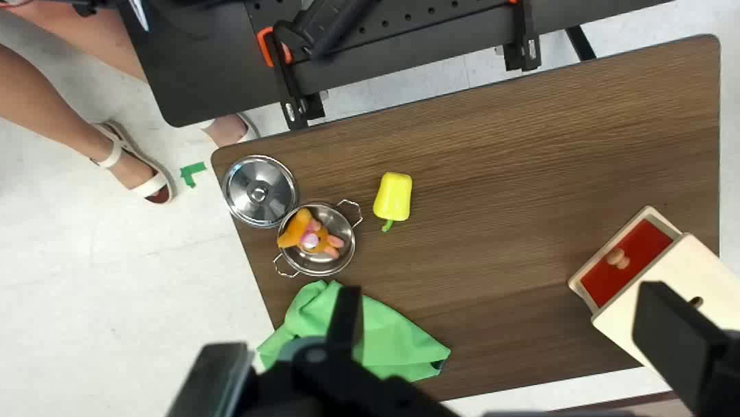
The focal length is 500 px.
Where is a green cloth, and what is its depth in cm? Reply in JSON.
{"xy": [396, 342], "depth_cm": 70.7}
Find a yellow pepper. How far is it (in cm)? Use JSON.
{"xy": [394, 196], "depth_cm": 59.7}
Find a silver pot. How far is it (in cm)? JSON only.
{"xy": [341, 226], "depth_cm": 65.9}
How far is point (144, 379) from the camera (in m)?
1.65
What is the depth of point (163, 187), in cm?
135.8
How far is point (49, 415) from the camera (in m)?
1.72
